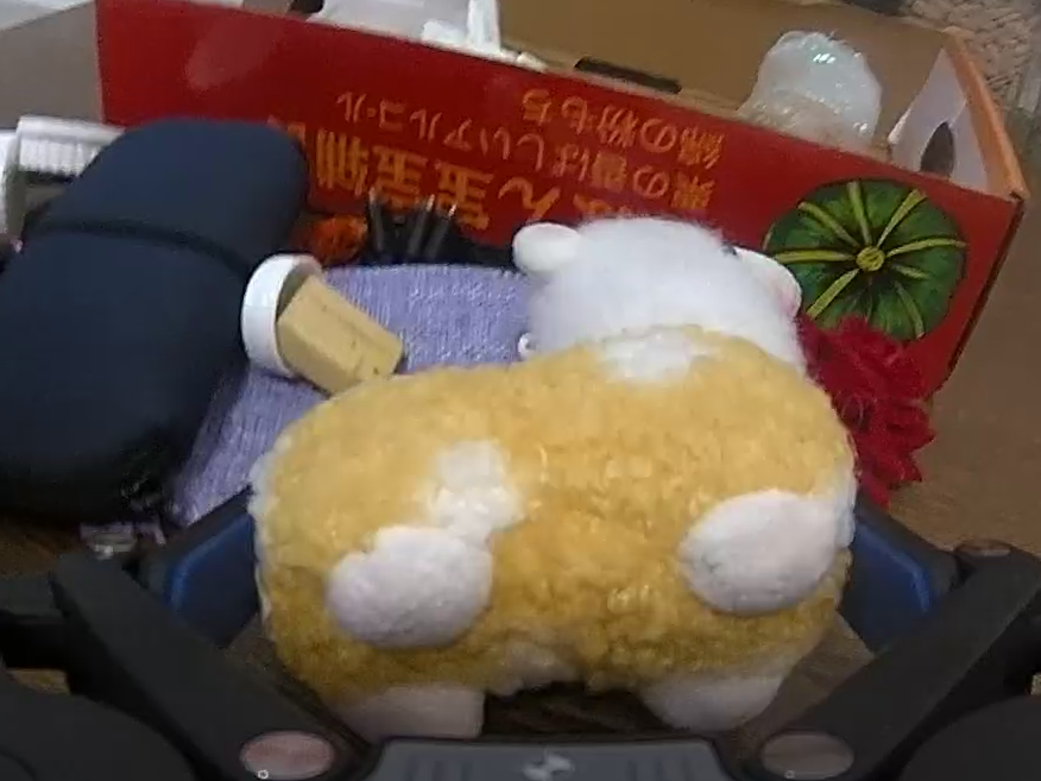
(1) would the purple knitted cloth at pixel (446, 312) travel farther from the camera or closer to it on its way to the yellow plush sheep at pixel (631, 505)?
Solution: closer
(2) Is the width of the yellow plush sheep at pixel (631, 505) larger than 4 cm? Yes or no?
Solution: yes
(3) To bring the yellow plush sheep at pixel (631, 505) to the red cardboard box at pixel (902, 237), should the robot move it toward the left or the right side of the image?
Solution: right
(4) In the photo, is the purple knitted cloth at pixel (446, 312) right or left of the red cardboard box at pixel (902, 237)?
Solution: left
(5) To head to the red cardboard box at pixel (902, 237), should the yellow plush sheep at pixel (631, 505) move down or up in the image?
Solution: up
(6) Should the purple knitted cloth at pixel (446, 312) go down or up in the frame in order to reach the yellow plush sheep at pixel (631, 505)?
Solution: down
